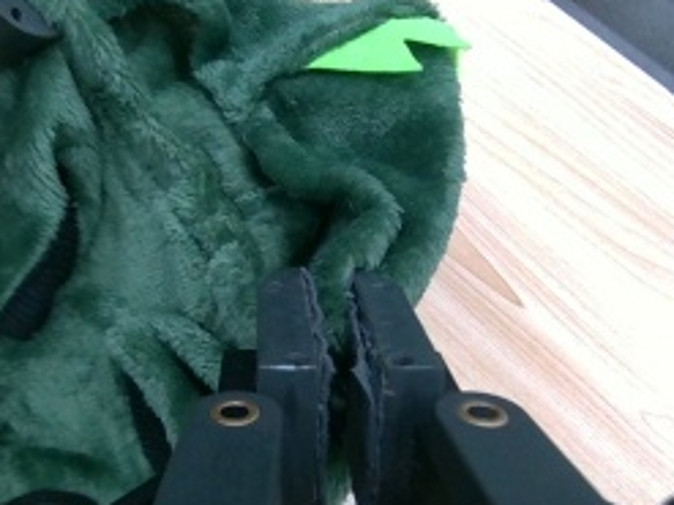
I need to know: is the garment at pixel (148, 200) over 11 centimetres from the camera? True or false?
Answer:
True.
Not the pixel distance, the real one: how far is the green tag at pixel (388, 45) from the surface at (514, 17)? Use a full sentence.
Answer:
From the green tag at pixel (388, 45) to the surface at (514, 17) it is 26.7 centimetres.
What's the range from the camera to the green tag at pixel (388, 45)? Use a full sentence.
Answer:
Relative to the camera, the green tag at pixel (388, 45) sits at a depth of 13.8 centimetres.
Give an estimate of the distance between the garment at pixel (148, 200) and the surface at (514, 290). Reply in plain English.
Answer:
Straight-line distance, the garment at pixel (148, 200) to the surface at (514, 290): 18.0 centimetres.
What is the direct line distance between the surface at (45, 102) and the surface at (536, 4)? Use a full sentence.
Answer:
The actual distance between the surface at (45, 102) and the surface at (536, 4) is close to 33.3 centimetres.
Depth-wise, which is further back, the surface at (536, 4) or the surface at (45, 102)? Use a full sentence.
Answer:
From the camera's viewpoint, the farther of the surface at (536, 4) and the surface at (45, 102) is the surface at (536, 4).
